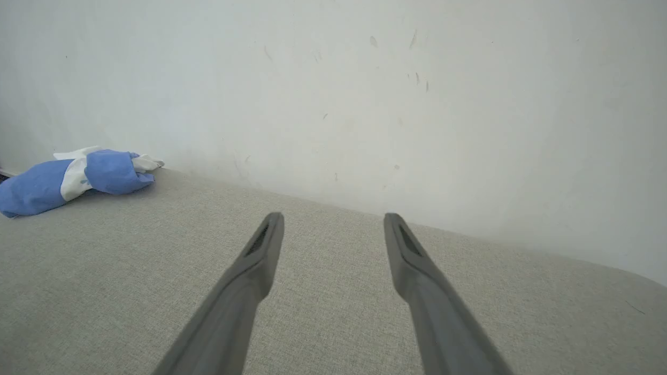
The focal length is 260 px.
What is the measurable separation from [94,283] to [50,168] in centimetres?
26.9

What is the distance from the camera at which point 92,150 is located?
48.9cm

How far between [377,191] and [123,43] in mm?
682

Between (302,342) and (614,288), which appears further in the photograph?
(614,288)

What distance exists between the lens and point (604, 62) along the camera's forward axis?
0.343 m

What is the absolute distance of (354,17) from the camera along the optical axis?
42.1 cm

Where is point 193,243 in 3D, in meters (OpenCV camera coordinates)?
(-0.179, 0.071, 0.338)

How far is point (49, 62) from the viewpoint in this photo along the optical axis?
0.724 metres

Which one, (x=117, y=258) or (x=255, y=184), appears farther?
(x=255, y=184)

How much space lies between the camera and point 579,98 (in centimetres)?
37.2

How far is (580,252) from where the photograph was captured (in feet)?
1.564

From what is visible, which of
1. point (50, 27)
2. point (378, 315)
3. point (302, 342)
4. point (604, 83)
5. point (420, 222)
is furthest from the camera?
point (50, 27)

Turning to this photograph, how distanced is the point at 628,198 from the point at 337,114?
0.515 m

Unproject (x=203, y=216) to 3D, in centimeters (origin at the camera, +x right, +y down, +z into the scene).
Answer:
(-19.4, 4.3, 39.5)

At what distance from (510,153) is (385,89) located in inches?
9.36

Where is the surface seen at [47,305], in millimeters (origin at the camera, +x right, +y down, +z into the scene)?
(-285, 117, 249)

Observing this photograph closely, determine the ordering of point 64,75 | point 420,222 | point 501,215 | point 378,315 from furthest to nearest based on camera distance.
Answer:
1. point 64,75
2. point 420,222
3. point 501,215
4. point 378,315

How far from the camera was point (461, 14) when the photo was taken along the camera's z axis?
37.2 centimetres

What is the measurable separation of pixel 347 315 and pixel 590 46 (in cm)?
47.3

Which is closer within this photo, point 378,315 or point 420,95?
point 378,315

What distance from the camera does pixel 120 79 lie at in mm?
658

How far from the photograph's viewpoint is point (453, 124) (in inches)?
17.68

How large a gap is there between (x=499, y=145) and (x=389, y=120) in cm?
18.9
